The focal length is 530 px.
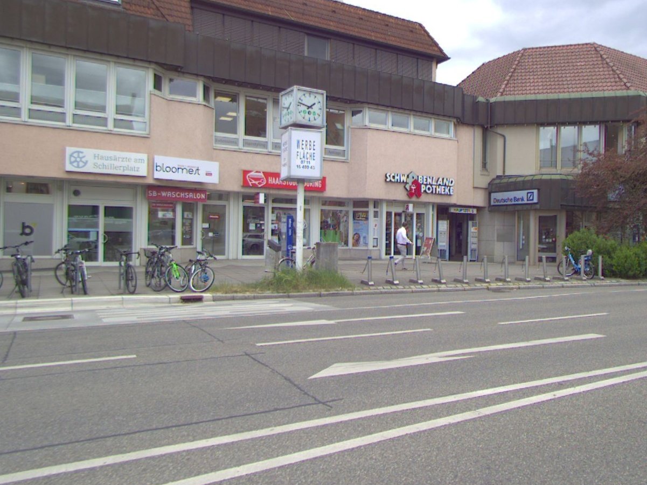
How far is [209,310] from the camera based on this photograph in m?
10.3

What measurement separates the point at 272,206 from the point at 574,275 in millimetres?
12326

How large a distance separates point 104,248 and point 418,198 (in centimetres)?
1446

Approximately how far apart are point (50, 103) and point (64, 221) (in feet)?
12.6

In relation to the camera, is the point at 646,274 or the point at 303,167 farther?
the point at 646,274

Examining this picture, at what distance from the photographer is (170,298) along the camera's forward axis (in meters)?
12.4

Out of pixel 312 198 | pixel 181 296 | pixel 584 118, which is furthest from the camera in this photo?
pixel 584 118

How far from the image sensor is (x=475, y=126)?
90.0ft

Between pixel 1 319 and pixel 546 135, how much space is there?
1005 inches

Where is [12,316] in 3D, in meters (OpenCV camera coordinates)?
(-5.52, 1.26, 9.76)

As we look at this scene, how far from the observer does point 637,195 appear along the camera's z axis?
1943cm

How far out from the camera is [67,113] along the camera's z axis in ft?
58.4

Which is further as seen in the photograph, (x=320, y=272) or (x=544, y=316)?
(x=320, y=272)

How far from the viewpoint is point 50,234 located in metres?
18.6

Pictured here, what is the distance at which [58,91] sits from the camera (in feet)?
58.2

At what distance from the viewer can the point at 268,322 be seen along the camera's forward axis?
8.68 metres

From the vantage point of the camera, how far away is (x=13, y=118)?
1694 cm

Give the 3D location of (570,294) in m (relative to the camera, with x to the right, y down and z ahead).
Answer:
(6.18, 1.26, 12.97)

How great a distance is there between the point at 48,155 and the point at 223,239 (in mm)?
7134

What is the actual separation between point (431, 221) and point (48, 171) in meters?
16.7

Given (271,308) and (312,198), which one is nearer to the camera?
(271,308)

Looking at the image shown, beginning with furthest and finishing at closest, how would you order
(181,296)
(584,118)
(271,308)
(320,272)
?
(584,118)
(320,272)
(181,296)
(271,308)

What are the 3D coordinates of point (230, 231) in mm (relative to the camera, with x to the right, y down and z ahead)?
(-3829, -462, 22272)
